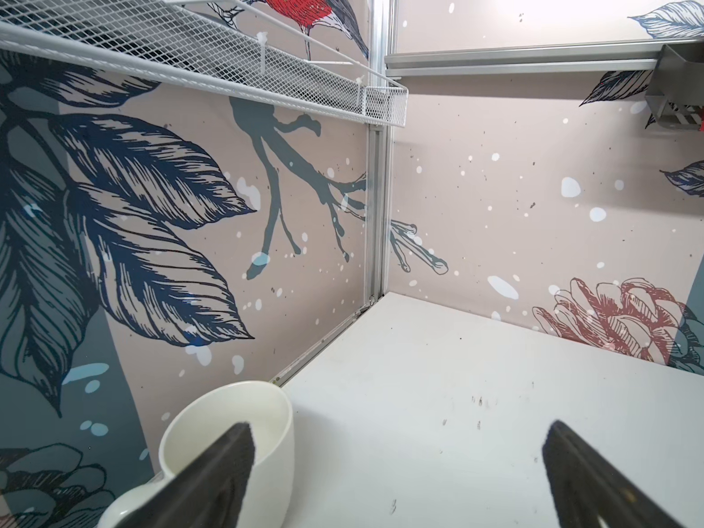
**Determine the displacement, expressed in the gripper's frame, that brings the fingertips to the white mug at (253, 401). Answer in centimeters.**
It's 11.4 cm left, 11.4 cm down and 10.6 cm forward in the gripper's frame.

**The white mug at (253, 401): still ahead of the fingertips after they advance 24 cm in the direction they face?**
no

